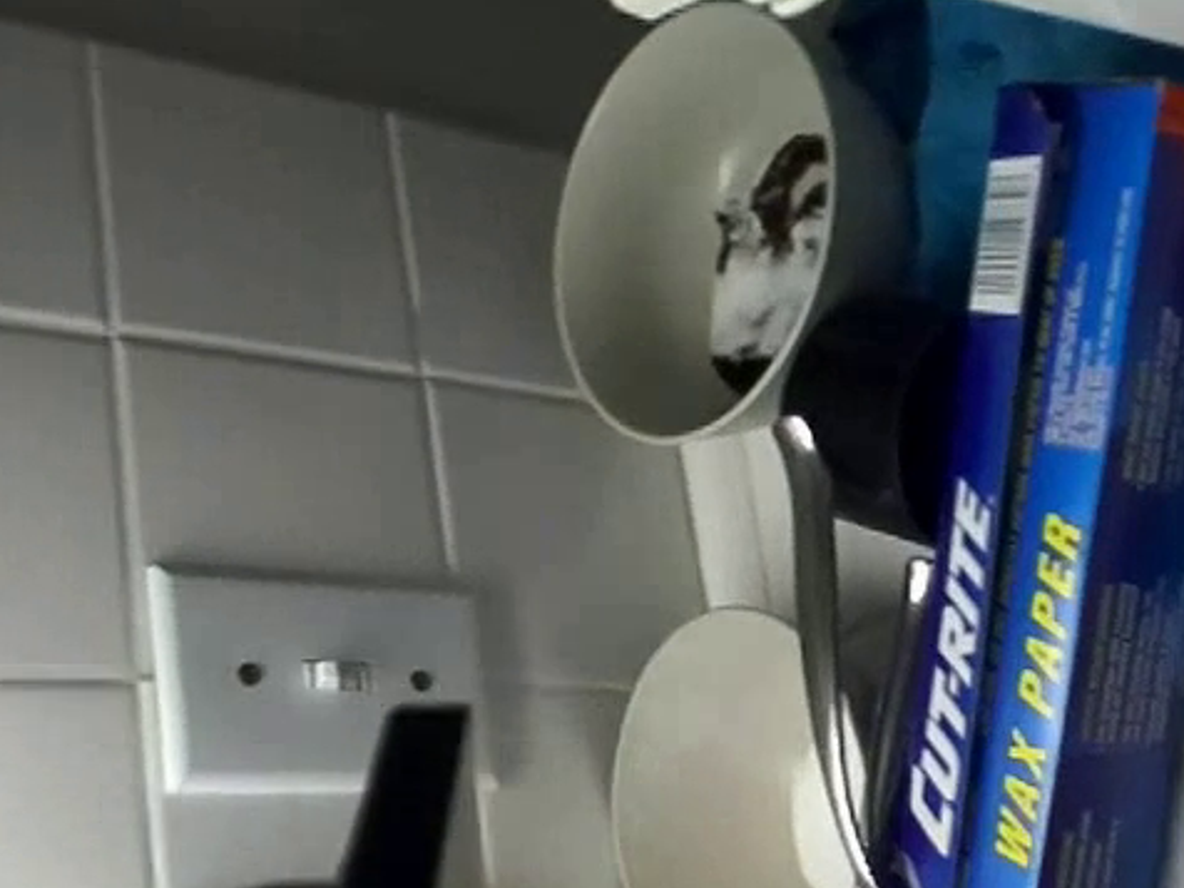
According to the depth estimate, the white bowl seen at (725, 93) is 64 centimeters from the camera.
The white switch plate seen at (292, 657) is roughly 7 centimeters across.
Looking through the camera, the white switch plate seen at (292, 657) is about 56 centimeters away.
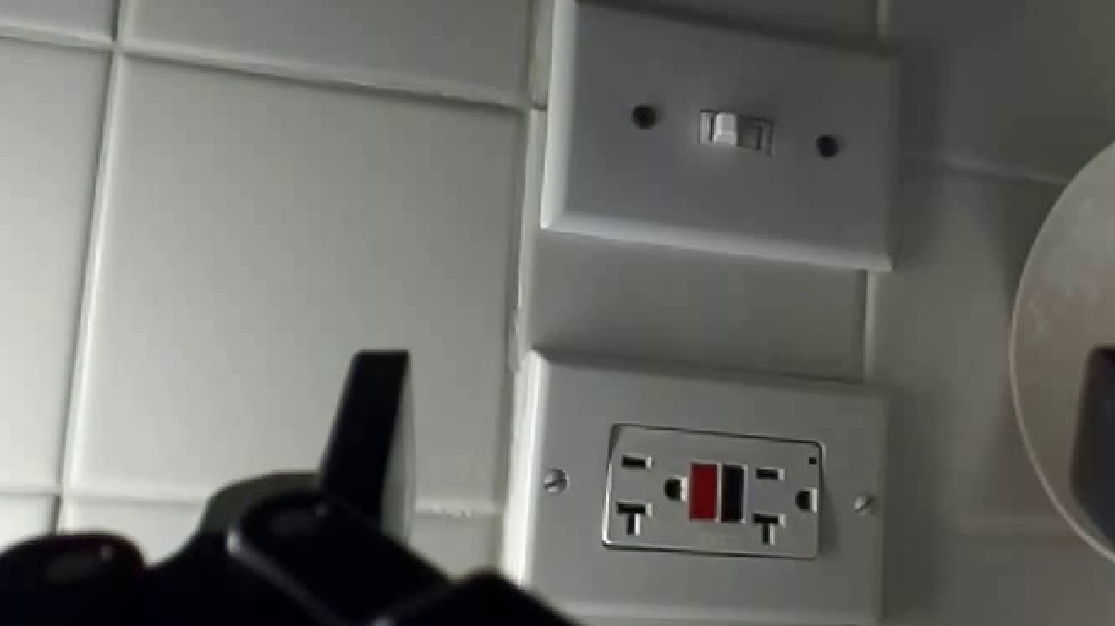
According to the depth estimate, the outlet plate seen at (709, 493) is 35 centimeters from the camera.
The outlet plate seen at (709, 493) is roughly 3 centimeters across.
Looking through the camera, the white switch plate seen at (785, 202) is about 37 centimeters away.
